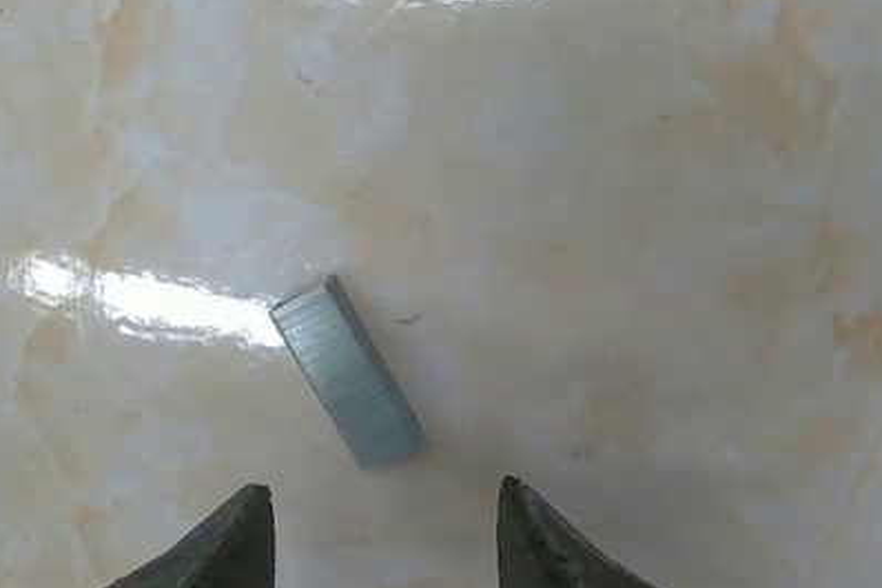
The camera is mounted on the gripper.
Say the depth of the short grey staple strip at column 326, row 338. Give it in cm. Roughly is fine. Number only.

16

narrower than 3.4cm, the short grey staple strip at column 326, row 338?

Yes

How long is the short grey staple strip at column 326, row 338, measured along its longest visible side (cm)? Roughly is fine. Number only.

4

